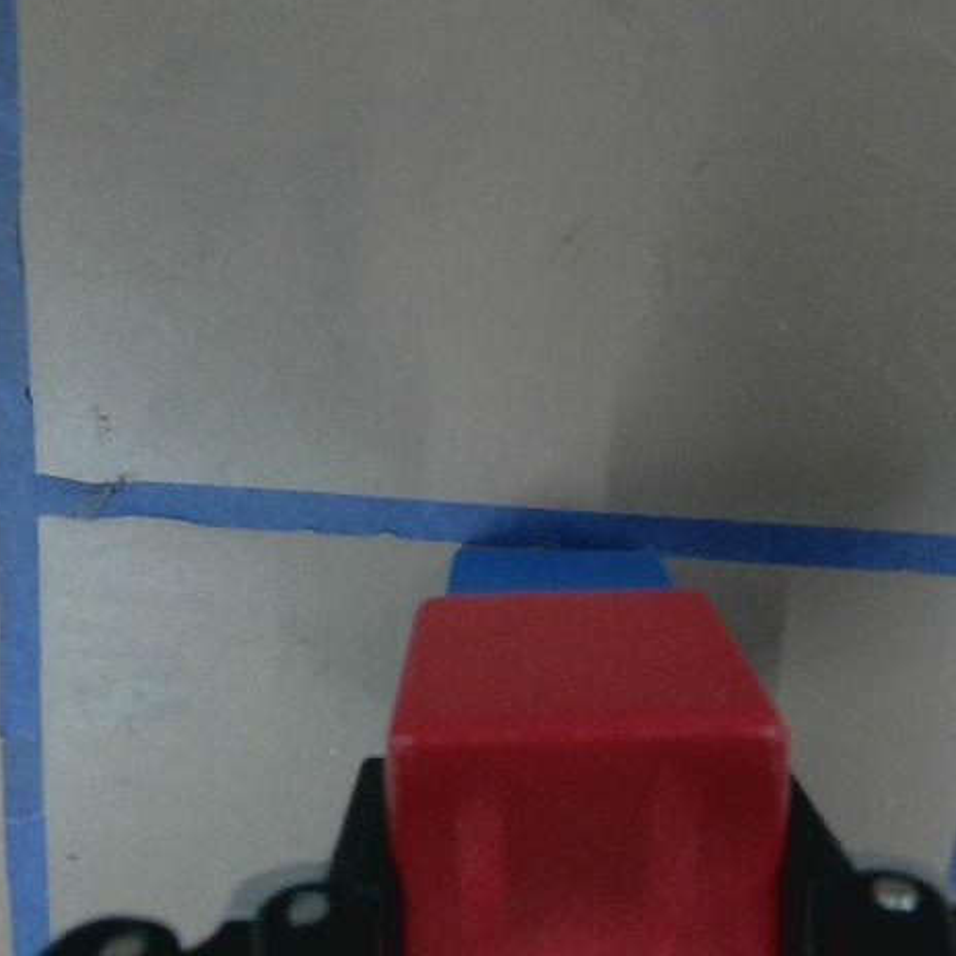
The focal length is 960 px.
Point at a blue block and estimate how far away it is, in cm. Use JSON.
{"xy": [559, 571], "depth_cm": 21.0}
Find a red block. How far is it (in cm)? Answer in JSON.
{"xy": [588, 750], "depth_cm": 12.2}
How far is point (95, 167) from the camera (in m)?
0.207
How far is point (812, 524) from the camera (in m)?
0.223
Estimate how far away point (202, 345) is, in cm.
21.5
